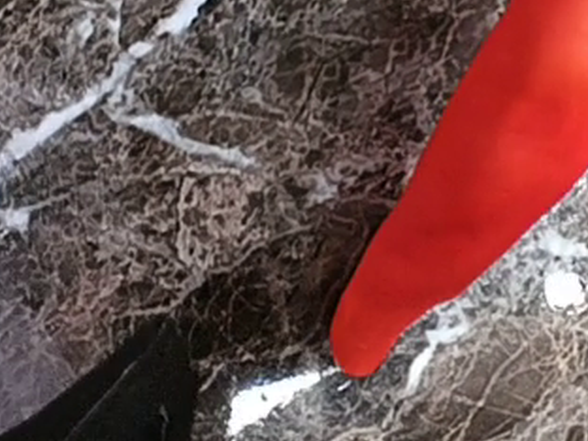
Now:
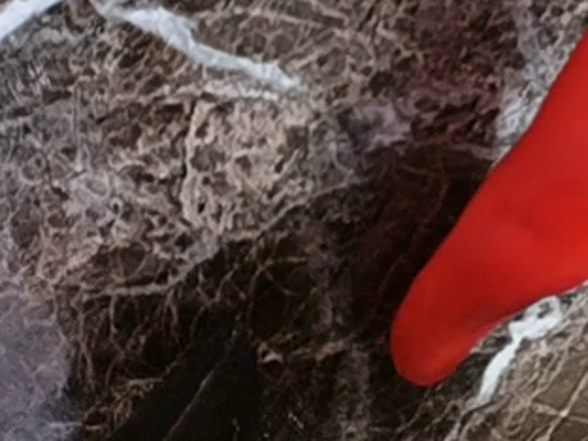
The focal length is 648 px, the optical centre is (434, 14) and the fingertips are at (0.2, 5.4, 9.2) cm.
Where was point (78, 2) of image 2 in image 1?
[96, 113]
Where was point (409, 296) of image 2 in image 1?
[338, 310]
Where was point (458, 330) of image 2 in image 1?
[373, 333]
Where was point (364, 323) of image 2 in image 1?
[313, 331]
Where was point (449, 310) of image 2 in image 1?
[363, 316]
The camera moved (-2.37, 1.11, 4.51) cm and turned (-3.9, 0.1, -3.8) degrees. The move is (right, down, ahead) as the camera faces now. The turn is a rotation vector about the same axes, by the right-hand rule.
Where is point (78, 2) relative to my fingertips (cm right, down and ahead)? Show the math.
Same point in image 1: (96, 113)
Lens distortion: too large to triangulate
Depth ≈ 10.1 cm
Right of the camera ≈ -6.2 cm
Down from the camera ≈ -0.2 cm
From the fingertips = (right, down, depth) − fingertips = (-6.2, -0.2, 10.1) − (0.2, 5.4, 9.2) = (-6.4, -5.6, 0.9) cm
If I closed now, would that point be between the fingertips? no
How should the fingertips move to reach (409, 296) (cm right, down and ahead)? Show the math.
Same point in image 1: (338, 310)
Lens distortion: too large to triangulate
Depth ≈ 10.4 cm
Right of the camera ≈ -0.4 cm
Down from the camera ≈ 4.9 cm
From the fingertips = (right, down, depth) − fingertips = (-0.4, 4.9, 10.4) − (0.2, 5.4, 9.2) = (-0.6, -0.5, 1.2) cm
If I closed now, would that point be between the fingertips? maybe
